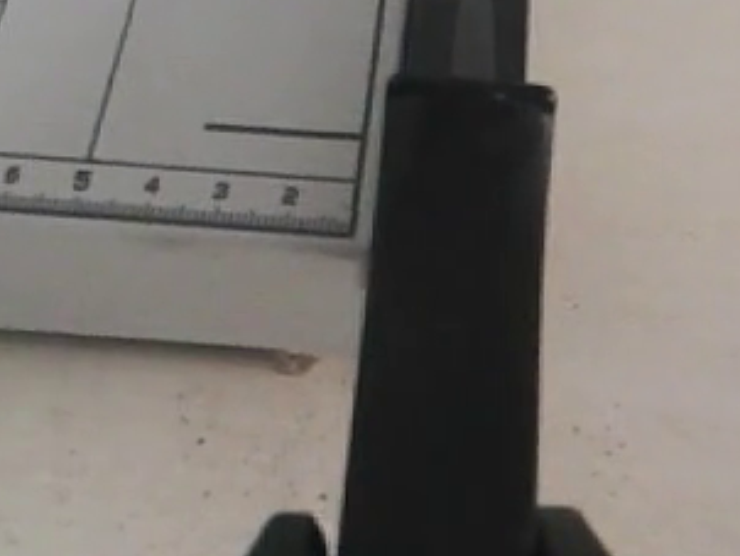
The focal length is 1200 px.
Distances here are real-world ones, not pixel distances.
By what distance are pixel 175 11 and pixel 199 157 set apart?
3.0 cm

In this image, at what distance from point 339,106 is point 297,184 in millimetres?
16

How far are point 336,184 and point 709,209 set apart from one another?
7.9 centimetres

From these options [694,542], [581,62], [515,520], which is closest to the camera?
[515,520]

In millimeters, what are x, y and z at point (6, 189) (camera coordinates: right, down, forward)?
(-52, -13, 177)

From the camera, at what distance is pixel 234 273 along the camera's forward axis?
17.8 centimetres

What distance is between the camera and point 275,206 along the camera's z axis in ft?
0.572

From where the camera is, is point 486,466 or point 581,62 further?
point 581,62

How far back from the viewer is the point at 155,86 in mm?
187

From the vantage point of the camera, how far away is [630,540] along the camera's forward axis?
18.6 centimetres

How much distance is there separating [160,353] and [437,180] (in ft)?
0.300

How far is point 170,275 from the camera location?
181 millimetres

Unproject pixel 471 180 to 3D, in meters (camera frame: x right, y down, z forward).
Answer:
(0.011, -0.010, 0.128)

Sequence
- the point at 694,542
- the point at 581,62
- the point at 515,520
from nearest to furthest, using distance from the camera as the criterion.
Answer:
the point at 515,520
the point at 694,542
the point at 581,62

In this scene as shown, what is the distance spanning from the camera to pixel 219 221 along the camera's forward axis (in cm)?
17.3

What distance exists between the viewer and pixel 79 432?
0.199 meters

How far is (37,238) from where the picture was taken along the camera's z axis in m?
0.177

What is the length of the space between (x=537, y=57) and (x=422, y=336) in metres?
0.134

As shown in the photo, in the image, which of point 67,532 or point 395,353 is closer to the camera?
point 395,353

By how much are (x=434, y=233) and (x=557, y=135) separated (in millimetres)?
110

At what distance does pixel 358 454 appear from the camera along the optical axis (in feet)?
0.364

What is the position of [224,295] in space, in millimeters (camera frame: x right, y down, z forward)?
(-22, 3, 184)

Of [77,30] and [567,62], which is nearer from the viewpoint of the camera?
[77,30]
